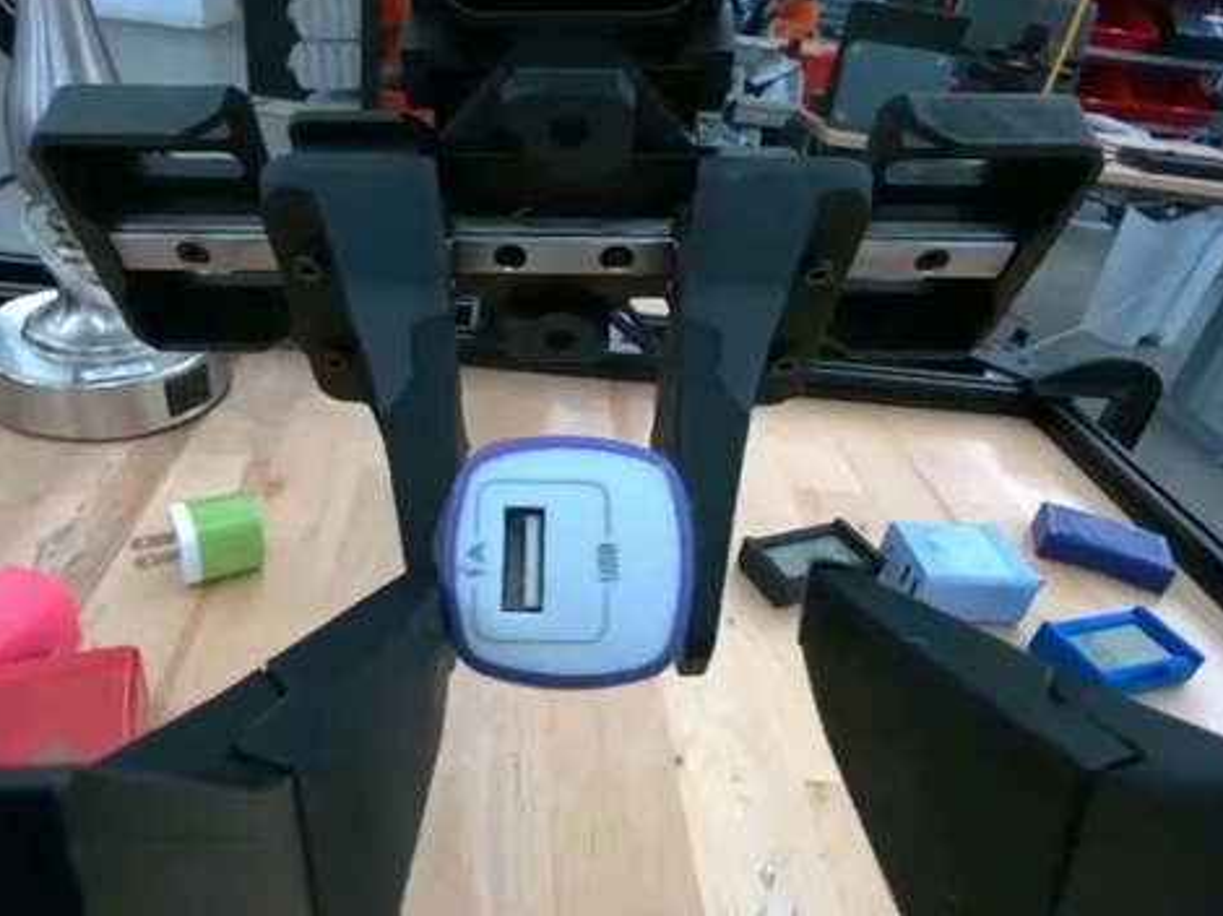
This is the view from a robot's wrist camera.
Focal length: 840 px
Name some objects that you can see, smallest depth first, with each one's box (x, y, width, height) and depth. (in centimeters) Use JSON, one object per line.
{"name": "light blue plastic box", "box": [880, 523, 163, 104], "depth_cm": 36.8}
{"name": "dark blue box", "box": [1030, 502, 146, 91], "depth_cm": 40.9}

